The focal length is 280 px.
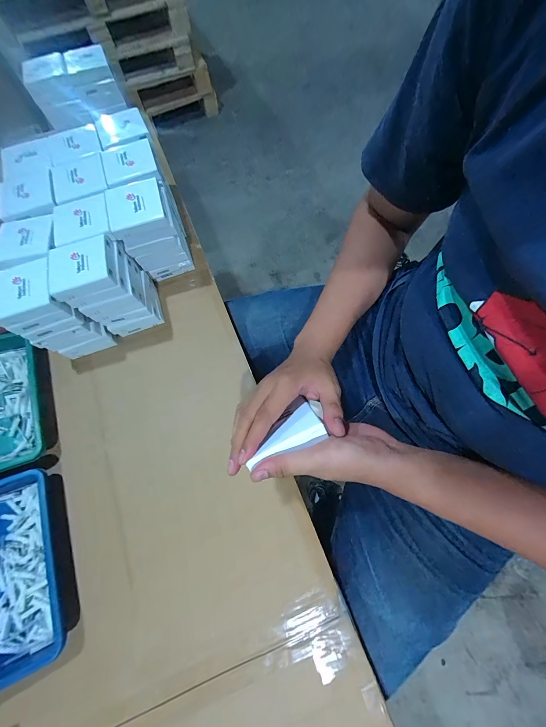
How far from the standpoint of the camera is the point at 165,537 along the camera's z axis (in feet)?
1.708

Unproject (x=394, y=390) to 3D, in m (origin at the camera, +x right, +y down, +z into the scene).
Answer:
(0.156, 0.035, 0.355)

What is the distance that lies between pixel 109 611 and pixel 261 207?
1.669 m

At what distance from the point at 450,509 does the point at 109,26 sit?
2034mm

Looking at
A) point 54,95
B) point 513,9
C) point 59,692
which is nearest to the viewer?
point 513,9

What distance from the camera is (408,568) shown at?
35.6cm

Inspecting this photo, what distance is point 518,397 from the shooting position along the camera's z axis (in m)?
0.243

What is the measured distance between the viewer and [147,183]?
44.1cm

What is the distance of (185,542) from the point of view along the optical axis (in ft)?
1.731

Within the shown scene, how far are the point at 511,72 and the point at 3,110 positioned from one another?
1.021 meters

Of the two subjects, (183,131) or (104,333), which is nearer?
(104,333)

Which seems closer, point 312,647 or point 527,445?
point 527,445

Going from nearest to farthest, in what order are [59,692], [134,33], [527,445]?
[527,445] → [59,692] → [134,33]

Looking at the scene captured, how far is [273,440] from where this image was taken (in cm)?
28.1

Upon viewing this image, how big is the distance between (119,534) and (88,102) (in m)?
0.872

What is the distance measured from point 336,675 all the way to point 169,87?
2.457m

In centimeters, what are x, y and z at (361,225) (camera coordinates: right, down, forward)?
(12.8, -20.0, 39.8)

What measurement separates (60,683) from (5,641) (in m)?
0.089

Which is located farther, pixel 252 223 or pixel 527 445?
pixel 252 223

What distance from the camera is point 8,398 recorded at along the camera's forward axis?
0.463 meters

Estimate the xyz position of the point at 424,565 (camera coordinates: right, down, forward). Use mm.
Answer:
(192, 256, 348)

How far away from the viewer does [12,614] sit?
0.363 m

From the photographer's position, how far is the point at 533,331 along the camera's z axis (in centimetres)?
20.1
